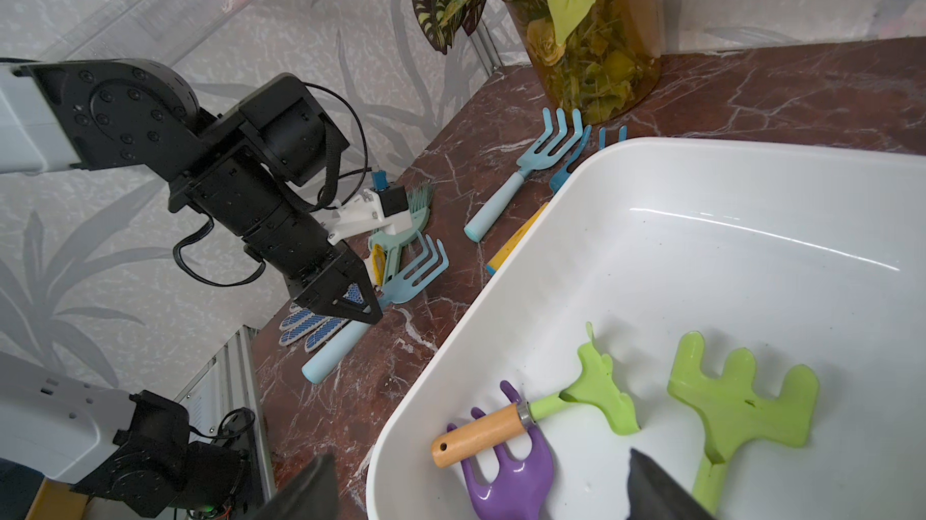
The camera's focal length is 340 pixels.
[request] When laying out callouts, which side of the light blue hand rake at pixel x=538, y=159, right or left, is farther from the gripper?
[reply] Right
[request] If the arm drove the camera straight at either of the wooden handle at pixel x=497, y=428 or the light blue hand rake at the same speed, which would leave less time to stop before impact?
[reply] The wooden handle
